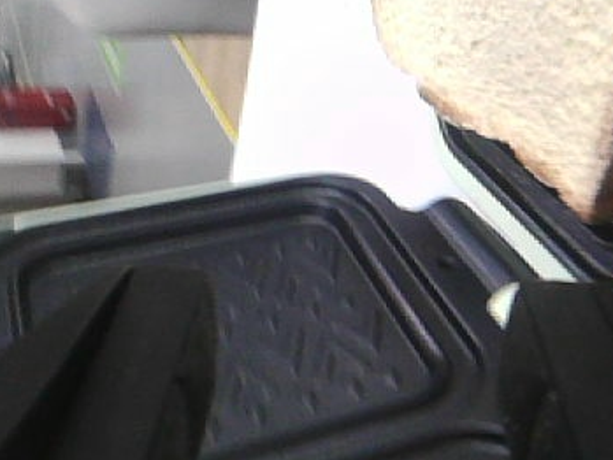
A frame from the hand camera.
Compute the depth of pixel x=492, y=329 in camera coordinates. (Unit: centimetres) 25.8 centimetres
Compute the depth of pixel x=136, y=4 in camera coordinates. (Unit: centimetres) 128.4 centimetres
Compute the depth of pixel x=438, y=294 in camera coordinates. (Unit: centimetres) 27.0 centimetres
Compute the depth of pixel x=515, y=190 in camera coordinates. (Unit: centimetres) 28.3 centimetres
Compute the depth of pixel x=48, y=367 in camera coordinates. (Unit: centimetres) 9.0 centimetres
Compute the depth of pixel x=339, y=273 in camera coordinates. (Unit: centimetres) 28.2 centimetres
